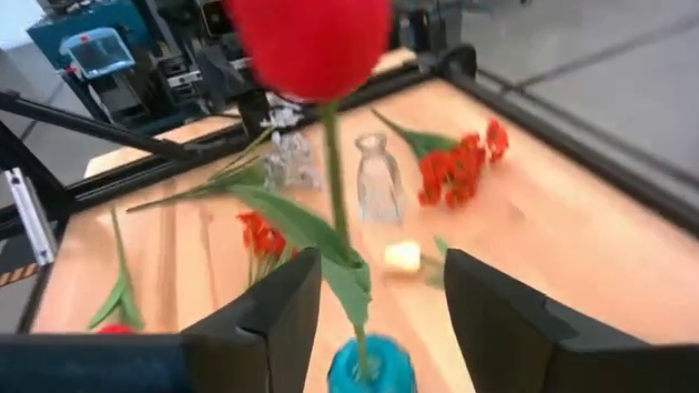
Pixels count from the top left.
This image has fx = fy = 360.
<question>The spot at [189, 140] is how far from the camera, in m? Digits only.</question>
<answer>0.719</answer>
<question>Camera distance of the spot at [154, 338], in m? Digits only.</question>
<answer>0.035</answer>
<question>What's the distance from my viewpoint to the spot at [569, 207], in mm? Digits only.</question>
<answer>424</answer>
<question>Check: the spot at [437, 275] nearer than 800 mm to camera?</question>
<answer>yes</answer>
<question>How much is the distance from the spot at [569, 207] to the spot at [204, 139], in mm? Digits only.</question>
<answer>602</answer>
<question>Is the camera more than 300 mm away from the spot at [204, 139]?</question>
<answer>yes</answer>
